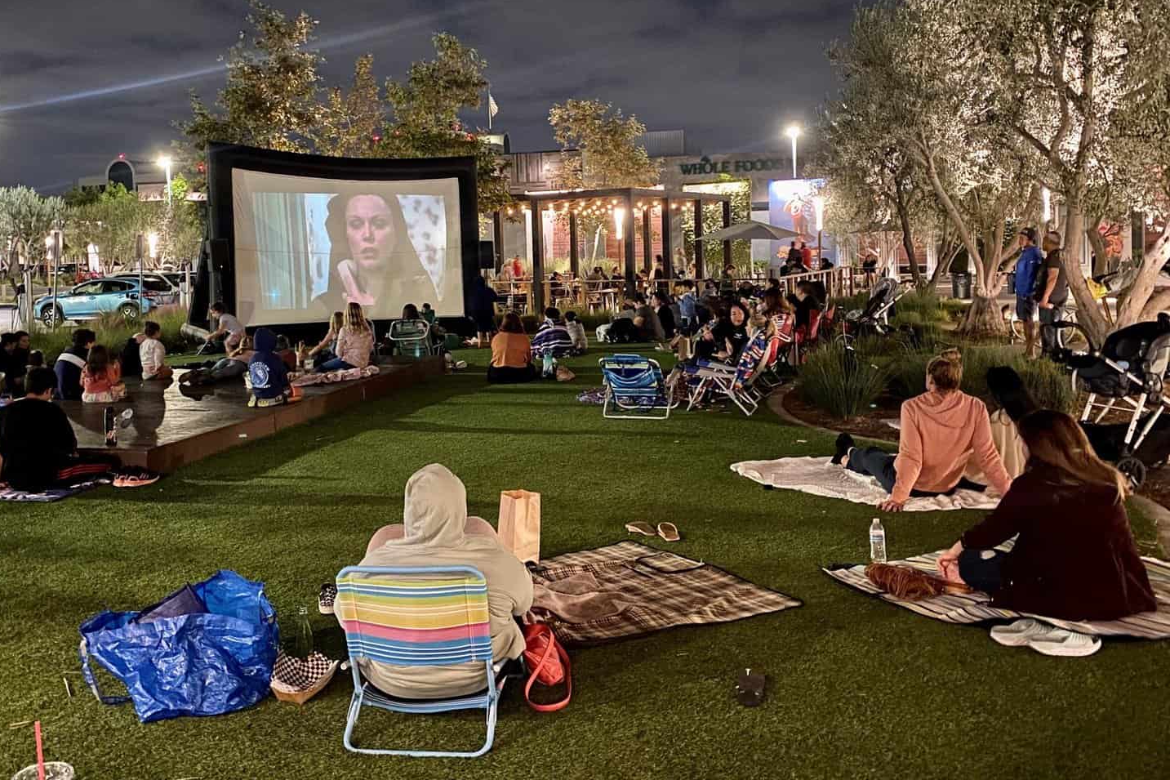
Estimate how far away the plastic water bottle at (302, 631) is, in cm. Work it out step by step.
Endpoints: (304, 604), (304, 657)
Actual size ≈ 22.3 cm
Size in pixels = 657 - 604 = 53 px
Focal length ≈ 950 px
Distance from the camera = focal length * actual size / size in pixels = 950 * 22.3 / 53 = 399.7 cm
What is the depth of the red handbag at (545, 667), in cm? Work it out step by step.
Endpoints: (545, 622), (545, 713)
Actual size ≈ 34.2 cm
Size in pixels = 713 - 622 = 91 px
Distance from the camera = focal length * actual size / size in pixels = 950 * 34.2 / 91 = 357.0 cm
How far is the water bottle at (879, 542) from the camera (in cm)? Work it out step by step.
Endpoints: (876, 517), (879, 562)
Actual size ≈ 23.1 cm
Size in pixels = sqrt((879 - 876)^2 + (562 - 517)^2) = 45 px
Distance from the camera = focal length * actual size / size in pixels = 950 * 23.1 / 45 = 487.7 cm
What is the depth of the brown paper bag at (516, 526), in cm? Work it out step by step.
Endpoints: (524, 489), (524, 563)
Actual size ≈ 38.6 cm
Size in pixels = 563 - 489 = 74 px
Distance from the camera = focal length * actual size / size in pixels = 950 * 38.6 / 74 = 495.5 cm
